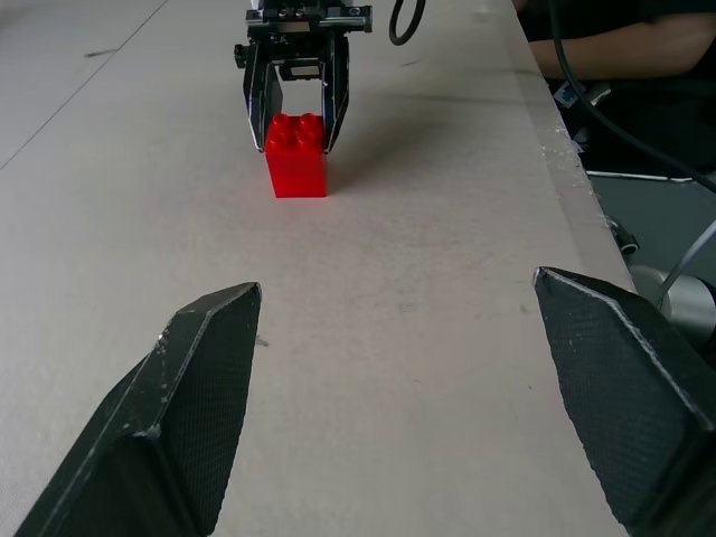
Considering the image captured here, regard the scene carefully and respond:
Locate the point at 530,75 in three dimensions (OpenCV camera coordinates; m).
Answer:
(0.137, -0.155, 0.347)

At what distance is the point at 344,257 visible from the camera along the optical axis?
23.0 cm

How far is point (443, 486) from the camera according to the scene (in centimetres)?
15.3

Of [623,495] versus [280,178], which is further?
[280,178]

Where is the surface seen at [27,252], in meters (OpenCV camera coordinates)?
(-0.181, -0.010, 0.238)

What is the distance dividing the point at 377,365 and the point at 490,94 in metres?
0.24

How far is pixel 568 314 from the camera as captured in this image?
8.7 cm

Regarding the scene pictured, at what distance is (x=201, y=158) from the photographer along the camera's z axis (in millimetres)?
291

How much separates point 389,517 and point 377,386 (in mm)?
49

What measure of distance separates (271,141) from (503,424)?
0.601ft

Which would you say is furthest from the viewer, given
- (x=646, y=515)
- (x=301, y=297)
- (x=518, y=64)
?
(x=518, y=64)

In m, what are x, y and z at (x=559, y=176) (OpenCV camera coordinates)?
(0.122, -0.057, 0.266)

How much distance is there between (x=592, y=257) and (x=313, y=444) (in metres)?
0.16

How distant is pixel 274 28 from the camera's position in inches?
9.75

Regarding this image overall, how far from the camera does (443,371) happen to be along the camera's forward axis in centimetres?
18.4

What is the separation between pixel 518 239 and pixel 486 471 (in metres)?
0.12

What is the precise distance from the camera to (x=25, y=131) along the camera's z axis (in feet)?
1.06

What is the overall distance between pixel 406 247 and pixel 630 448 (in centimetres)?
17.1

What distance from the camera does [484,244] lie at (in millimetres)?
232

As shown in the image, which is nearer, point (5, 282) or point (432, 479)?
point (432, 479)

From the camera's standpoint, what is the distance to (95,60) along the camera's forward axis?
0.40 metres

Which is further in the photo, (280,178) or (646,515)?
(280,178)

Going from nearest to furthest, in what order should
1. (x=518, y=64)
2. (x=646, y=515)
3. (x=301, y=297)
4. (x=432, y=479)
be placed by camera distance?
(x=646, y=515), (x=432, y=479), (x=301, y=297), (x=518, y=64)
